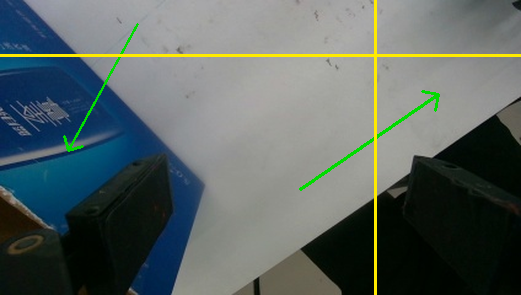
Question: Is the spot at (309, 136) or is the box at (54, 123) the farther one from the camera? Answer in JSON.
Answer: {"estimate": "spot at (309, 136)"}

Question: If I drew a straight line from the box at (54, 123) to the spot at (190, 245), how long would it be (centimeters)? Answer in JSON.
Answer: {"estimate_cm": 22.2}

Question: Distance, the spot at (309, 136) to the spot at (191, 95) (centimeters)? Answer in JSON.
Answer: {"estimate_cm": 14.2}

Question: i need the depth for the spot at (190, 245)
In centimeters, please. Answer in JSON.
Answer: {"estimate_cm": 34.4}

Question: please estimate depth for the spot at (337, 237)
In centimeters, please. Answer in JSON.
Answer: {"estimate_cm": 46.8}

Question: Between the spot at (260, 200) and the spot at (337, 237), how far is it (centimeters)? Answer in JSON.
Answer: {"estimate_cm": 21.1}

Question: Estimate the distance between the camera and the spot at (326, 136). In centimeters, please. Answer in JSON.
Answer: {"estimate_cm": 31.8}

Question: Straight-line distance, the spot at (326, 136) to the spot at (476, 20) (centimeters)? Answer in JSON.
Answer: {"estimate_cm": 20.6}

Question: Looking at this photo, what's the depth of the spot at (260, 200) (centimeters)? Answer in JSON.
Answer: {"estimate_cm": 33.5}

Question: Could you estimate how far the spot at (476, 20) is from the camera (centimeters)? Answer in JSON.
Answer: {"estimate_cm": 29.2}

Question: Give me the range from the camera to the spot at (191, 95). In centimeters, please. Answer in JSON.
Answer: {"estimate_cm": 29.5}

